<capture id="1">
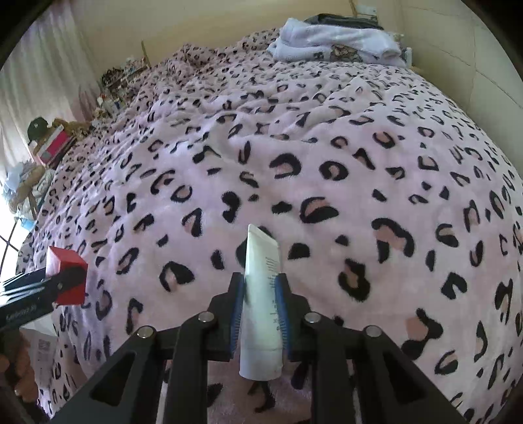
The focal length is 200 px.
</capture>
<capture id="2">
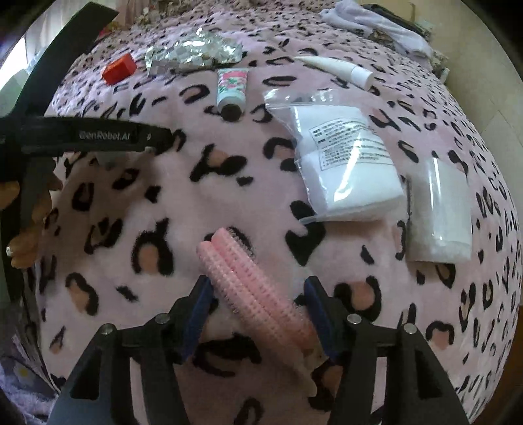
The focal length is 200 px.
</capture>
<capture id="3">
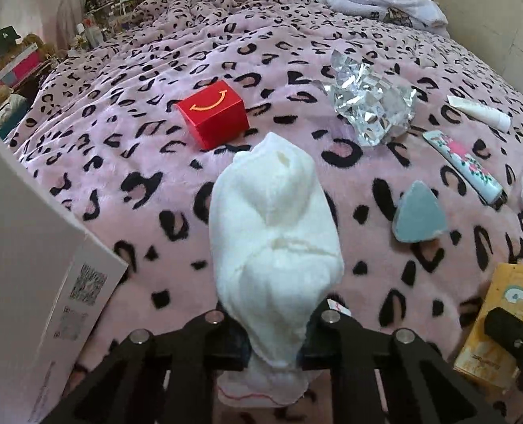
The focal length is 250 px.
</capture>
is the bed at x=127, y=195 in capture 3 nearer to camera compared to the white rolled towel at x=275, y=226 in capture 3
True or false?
false

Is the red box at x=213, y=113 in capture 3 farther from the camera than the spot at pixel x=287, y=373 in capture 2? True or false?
true

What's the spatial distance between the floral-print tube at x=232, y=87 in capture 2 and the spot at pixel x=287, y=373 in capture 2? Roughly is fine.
22 cm

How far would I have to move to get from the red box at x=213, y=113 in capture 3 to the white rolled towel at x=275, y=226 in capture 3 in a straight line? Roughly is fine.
15 cm

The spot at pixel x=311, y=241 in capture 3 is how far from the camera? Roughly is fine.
8 cm

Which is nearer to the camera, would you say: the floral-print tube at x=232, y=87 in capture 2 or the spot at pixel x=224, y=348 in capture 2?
the spot at pixel x=224, y=348 in capture 2

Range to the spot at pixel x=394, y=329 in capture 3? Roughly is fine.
13 cm

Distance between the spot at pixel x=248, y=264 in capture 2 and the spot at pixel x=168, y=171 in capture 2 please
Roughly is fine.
9 cm

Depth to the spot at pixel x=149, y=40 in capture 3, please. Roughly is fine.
55 cm

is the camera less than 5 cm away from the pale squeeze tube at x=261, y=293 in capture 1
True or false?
false

